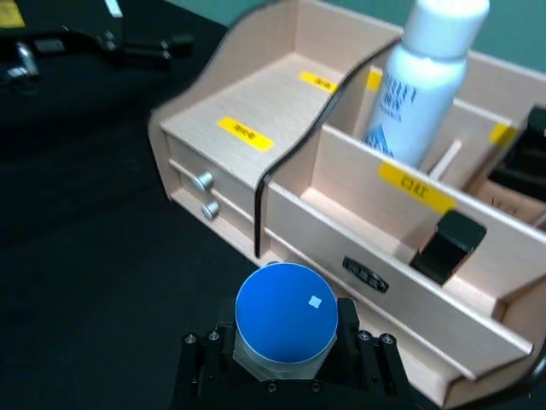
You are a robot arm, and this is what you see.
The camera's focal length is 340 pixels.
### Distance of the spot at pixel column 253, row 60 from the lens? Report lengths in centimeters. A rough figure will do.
Depth: 31 cm.

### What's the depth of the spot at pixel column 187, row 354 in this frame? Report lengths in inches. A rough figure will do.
The camera is 5 in from the spot at pixel column 187, row 354.

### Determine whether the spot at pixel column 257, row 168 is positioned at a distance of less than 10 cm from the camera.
no

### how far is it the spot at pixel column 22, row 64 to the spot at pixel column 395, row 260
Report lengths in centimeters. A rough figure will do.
Roughly 30 cm.

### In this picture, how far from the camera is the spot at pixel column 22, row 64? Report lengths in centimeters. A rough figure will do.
I'd estimate 25 cm.

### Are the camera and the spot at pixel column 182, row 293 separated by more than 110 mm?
yes

